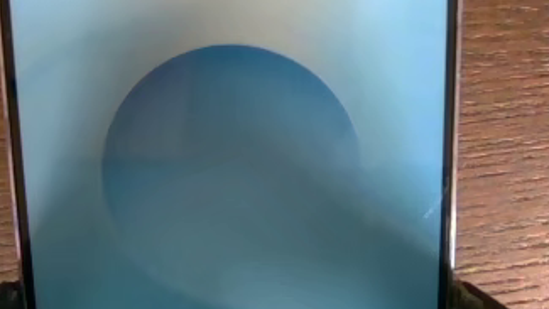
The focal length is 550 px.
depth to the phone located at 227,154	3.4 in
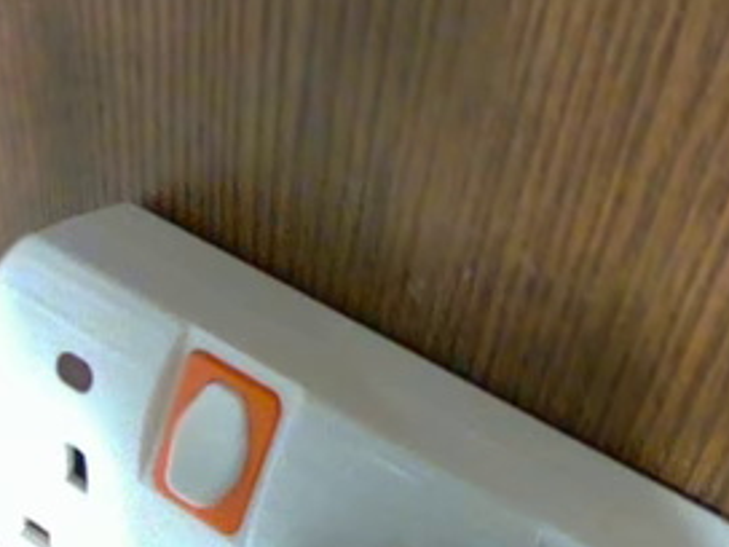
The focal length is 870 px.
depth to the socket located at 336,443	4.3 in
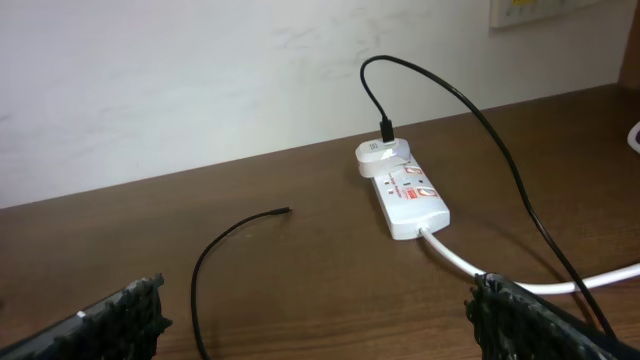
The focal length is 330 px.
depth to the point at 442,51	21.6 in
